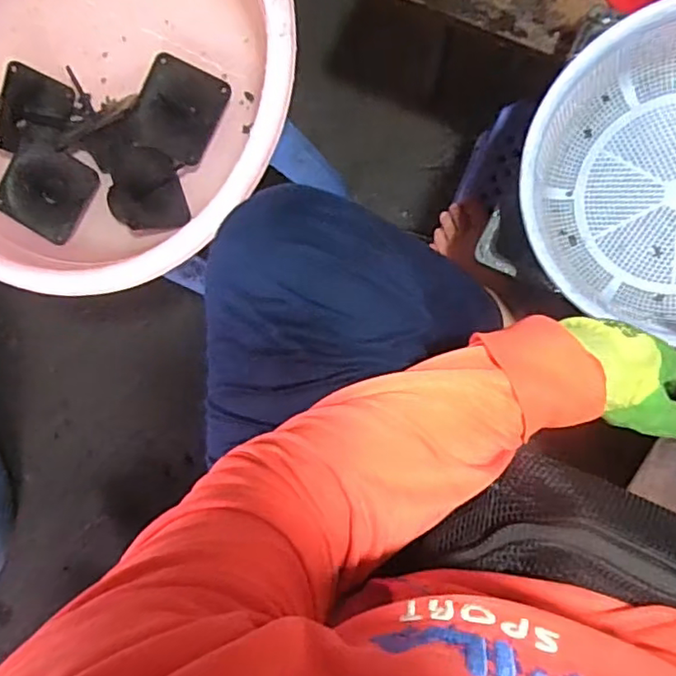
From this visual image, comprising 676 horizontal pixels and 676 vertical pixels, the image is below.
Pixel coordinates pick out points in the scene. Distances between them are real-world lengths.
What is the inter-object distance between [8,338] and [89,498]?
38.7 cm

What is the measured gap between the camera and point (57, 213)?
65.9cm

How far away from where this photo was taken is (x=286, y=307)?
1.295 ft

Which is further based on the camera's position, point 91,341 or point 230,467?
point 91,341

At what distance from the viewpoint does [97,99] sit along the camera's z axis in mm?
663

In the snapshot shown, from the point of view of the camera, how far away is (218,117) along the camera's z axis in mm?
645

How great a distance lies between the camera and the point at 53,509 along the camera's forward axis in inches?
44.68

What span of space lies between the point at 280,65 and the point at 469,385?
34.2cm

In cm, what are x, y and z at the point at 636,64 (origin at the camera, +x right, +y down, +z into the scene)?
(25.9, -23.7, 52.7)

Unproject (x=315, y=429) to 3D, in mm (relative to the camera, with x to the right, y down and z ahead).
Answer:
(-14, 55, 347)

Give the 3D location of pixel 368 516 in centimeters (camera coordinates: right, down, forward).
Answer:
(1.7, 10.3, 33.2)

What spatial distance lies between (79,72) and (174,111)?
12.8 centimetres

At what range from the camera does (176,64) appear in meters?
0.624

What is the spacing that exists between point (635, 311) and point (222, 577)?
1.473 ft

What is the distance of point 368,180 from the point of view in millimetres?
1072

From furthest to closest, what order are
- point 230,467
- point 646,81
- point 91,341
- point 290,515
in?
point 91,341 > point 646,81 > point 230,467 > point 290,515

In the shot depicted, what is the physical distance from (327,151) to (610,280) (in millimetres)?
610

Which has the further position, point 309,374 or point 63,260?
point 63,260

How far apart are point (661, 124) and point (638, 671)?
47.6 cm

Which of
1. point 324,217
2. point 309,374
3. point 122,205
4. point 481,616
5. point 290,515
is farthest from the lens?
point 122,205

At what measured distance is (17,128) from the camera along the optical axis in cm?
62.8

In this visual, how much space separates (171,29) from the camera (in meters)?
0.665
